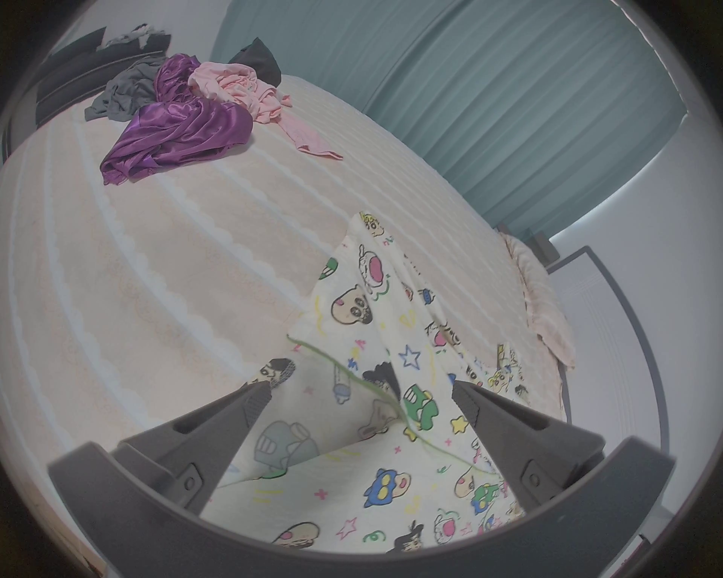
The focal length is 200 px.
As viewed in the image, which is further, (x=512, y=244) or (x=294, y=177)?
(x=512, y=244)

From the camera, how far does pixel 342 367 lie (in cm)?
15.4

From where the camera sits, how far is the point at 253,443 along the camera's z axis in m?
0.097

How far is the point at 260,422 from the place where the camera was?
107 millimetres

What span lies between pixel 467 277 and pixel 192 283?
1.503 ft

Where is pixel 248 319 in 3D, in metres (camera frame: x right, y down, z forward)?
(-0.090, 0.025, 0.144)

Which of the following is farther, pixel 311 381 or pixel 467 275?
pixel 467 275

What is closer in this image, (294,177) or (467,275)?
(294,177)

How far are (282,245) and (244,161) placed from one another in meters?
0.164

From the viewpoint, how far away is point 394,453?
0.454 feet

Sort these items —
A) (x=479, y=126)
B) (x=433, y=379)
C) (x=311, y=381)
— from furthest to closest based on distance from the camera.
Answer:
(x=479, y=126)
(x=433, y=379)
(x=311, y=381)

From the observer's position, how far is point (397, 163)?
56.7cm

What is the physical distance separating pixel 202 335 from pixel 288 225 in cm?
14.8

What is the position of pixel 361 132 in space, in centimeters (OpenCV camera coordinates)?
(0.5, -54.3, 56.7)

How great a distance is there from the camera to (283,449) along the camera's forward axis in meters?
0.104

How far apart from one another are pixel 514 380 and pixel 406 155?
870 mm

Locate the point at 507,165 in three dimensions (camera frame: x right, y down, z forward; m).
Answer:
(0.935, -0.783, 0.926)

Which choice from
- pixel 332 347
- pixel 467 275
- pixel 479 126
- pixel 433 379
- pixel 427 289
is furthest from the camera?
pixel 479 126

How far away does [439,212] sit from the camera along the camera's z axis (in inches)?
20.46

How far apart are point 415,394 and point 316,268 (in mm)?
166

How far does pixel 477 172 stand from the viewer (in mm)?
1034

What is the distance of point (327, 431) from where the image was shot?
121 millimetres

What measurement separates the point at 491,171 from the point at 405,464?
4.896 ft
